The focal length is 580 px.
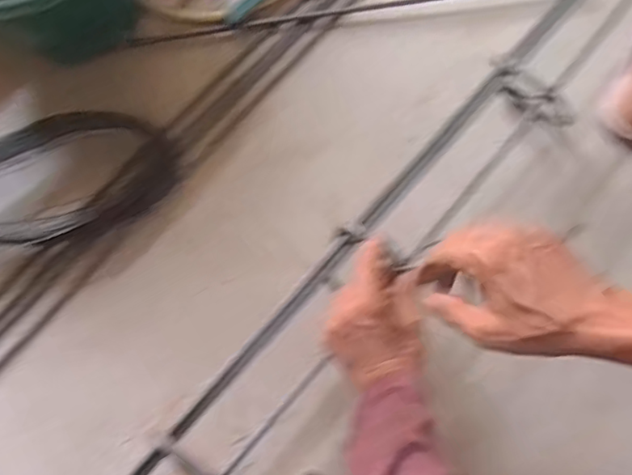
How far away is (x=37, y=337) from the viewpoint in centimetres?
62.0

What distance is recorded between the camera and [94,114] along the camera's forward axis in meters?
0.70

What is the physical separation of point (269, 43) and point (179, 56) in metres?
0.11

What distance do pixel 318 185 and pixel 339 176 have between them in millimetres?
28

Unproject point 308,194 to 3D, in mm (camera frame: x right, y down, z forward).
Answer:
(-13, -49, 708)

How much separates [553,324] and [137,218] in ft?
1.57

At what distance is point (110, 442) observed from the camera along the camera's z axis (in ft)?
1.98

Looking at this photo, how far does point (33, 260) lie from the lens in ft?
2.11

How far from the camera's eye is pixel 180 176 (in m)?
0.70

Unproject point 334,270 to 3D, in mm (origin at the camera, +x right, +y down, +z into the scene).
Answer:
(15, 35, 585)

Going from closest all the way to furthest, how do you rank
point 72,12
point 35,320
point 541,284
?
point 541,284, point 35,320, point 72,12

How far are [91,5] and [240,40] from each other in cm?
18.5

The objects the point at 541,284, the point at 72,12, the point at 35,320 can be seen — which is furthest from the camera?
the point at 72,12

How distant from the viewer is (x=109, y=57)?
0.74 metres

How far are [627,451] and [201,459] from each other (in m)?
0.45

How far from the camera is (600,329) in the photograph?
37.6 centimetres

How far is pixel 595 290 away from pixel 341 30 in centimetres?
48.8

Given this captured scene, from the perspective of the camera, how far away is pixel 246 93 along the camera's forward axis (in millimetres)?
731

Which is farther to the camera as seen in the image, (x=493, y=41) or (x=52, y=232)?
(x=493, y=41)

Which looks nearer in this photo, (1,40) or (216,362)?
(216,362)

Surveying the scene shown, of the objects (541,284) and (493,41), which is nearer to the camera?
(541,284)

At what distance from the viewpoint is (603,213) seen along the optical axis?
721 mm

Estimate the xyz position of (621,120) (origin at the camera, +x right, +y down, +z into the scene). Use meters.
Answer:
(0.352, -0.133, 0.743)
